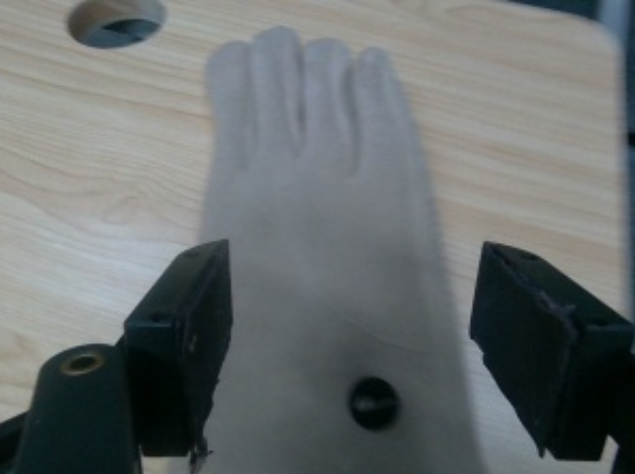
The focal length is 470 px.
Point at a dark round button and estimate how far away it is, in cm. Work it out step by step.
Position in the image: (373, 400)
Edge pixels: (374, 378), (374, 430)
Span in pixels = 430 - 378 = 52 px
Physical span ≈ 1.4 cm
Distance = focal length · physical span / span in pixels = 470 · 1.4 / 52 = 12.7 cm
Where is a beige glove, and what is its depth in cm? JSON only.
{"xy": [319, 203], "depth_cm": 15.9}
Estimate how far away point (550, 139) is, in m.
0.199
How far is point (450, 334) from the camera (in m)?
0.142
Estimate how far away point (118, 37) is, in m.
0.241
